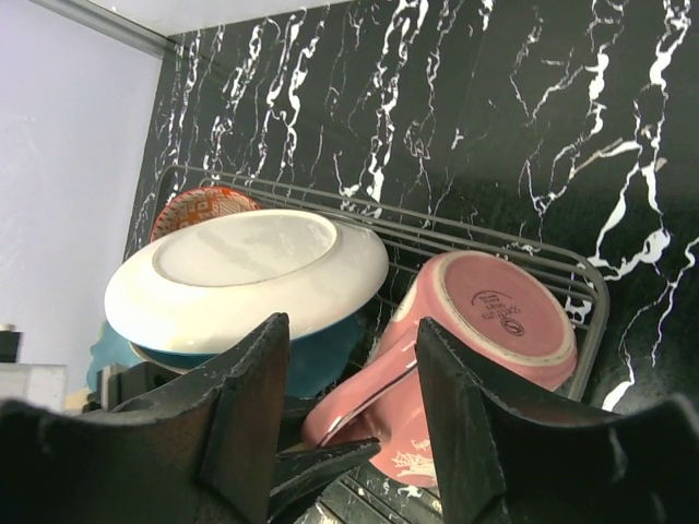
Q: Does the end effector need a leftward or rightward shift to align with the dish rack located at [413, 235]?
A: Right
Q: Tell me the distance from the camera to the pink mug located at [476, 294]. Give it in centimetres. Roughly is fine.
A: 21 centimeters
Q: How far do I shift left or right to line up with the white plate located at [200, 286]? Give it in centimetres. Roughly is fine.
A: Left by 9 centimeters
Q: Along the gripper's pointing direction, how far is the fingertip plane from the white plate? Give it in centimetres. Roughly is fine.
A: 7 centimeters
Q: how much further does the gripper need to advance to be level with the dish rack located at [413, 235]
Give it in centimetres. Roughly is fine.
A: 17 centimeters
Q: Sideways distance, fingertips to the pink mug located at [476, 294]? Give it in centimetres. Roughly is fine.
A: Right by 6 centimeters
